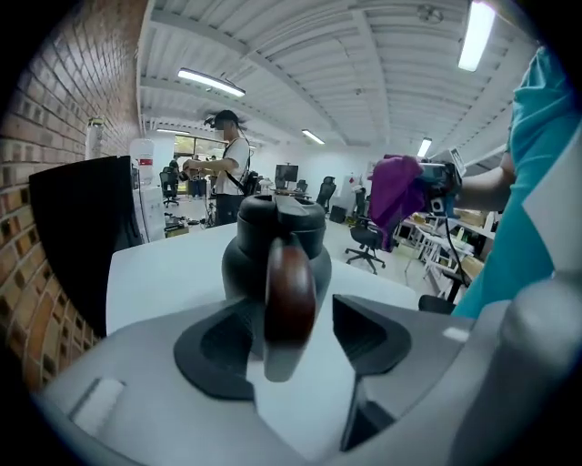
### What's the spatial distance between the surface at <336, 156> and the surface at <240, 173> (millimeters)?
I get 4442 millimeters.

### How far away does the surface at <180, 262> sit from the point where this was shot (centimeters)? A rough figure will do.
33 centimeters.

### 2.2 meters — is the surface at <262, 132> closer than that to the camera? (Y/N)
N.

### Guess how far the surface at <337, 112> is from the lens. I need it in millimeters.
Roughly 2630 millimeters from the viewpoint.

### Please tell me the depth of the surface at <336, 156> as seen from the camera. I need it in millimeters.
Looks like 4424 millimeters.

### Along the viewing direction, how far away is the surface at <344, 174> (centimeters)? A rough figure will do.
Roughly 444 centimeters.

